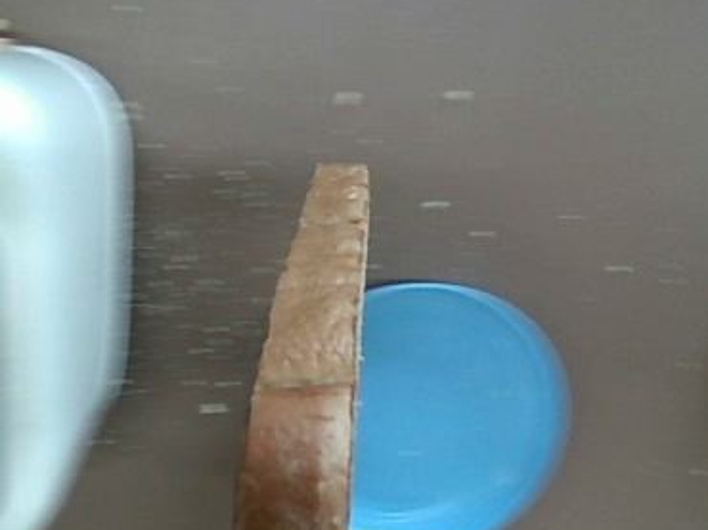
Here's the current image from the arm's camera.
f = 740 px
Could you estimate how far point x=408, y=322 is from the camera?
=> 47.9 cm.
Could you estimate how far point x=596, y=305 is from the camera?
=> 50.7 cm.
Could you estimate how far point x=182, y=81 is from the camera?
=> 42.7 cm.
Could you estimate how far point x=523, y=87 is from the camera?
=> 45.9 cm.
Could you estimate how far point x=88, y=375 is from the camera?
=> 38.4 cm.
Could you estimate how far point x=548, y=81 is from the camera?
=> 46.0 cm.
